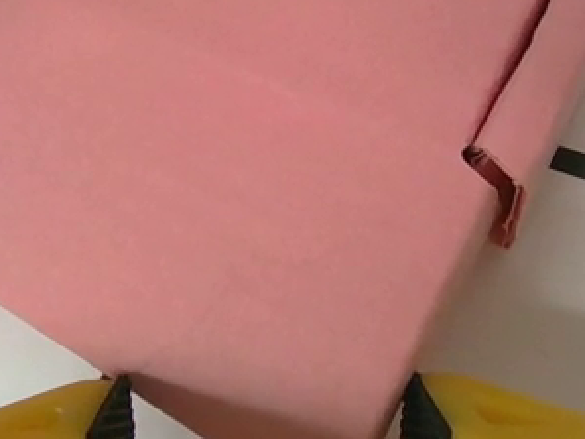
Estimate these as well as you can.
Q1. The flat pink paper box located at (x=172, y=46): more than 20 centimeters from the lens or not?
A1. Nope.

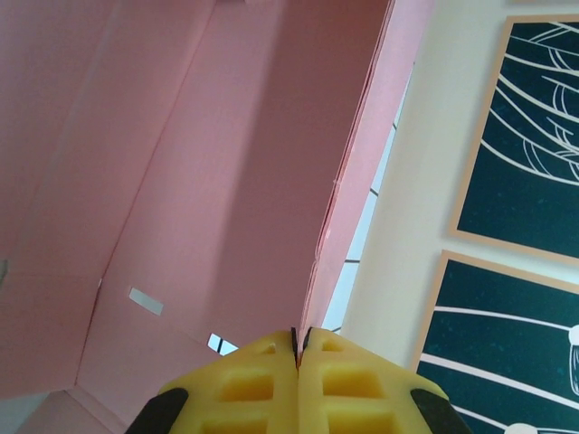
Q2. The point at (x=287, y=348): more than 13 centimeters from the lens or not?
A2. Nope.

